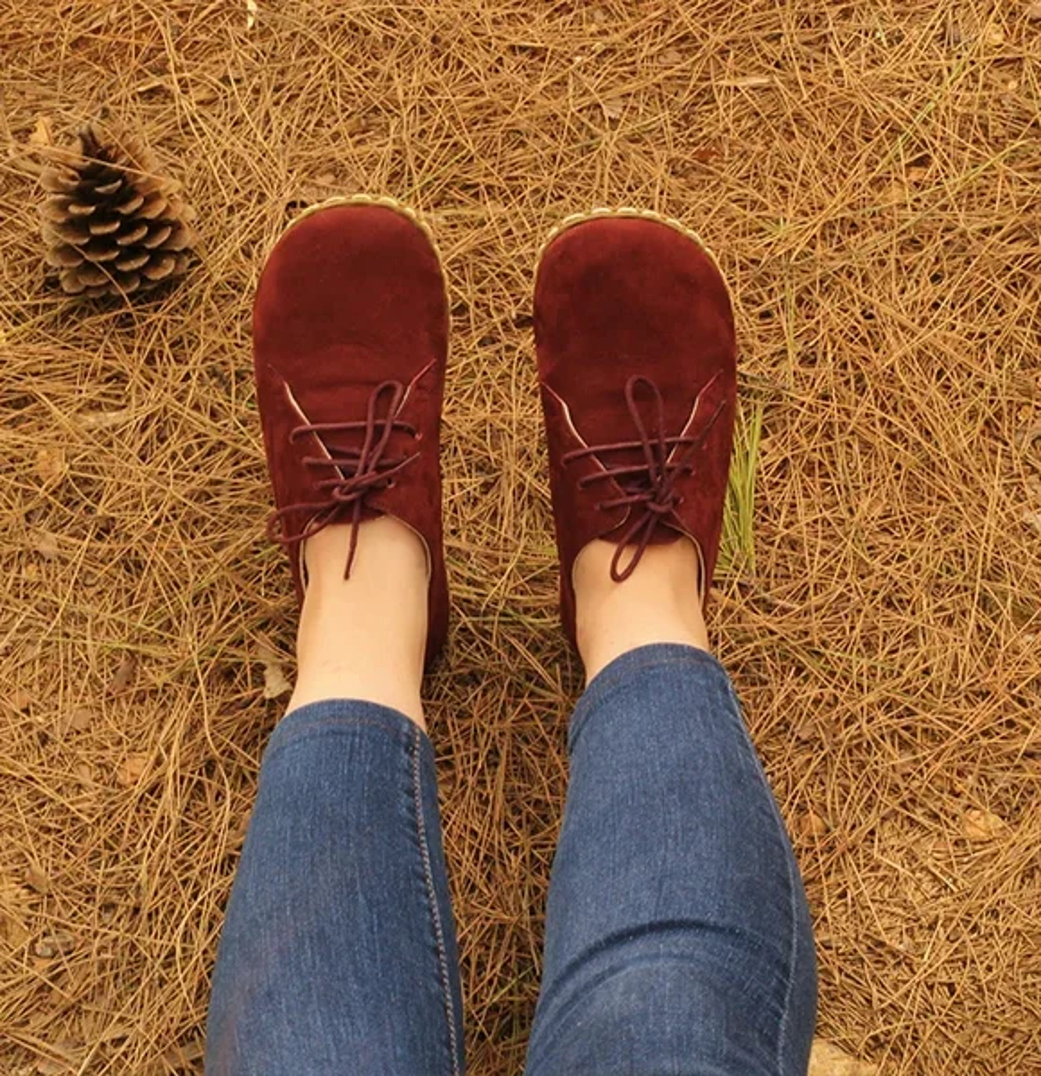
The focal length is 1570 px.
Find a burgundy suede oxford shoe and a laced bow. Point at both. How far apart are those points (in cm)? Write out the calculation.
Burgundy suede oxford shoe: at (354, 381), depth ≈ 80.2 cm
Laced bow: at (645, 474), depth ≈ 78.9 cm
Offset across the image ≈ 15.5 cm
Depth offset = 80.2 - 78.9 = 1.3 cm
Total distance = √(offset across the image² + depth offset²) = √(15.5² + 1.3²) = 15.6 cm
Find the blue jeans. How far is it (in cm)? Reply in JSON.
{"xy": [616, 899], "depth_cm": 64.8}
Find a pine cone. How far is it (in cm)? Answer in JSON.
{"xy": [112, 217], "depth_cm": 83.3}
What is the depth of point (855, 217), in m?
0.87
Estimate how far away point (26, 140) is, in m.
0.88
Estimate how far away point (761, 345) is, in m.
0.86
